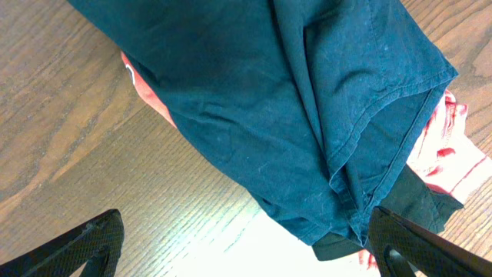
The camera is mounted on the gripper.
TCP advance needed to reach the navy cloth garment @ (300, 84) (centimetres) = 14
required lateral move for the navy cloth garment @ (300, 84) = right
